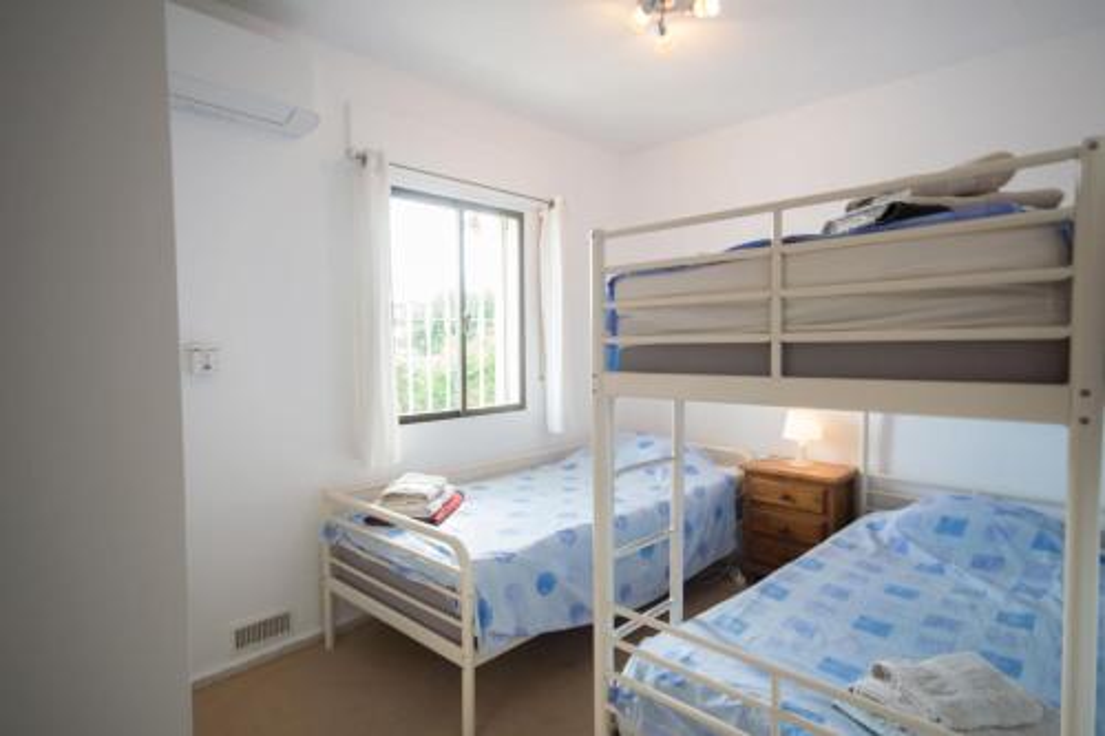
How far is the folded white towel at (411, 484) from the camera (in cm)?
254.3
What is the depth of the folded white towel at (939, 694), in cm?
127.0
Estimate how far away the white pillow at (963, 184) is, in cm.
114.4
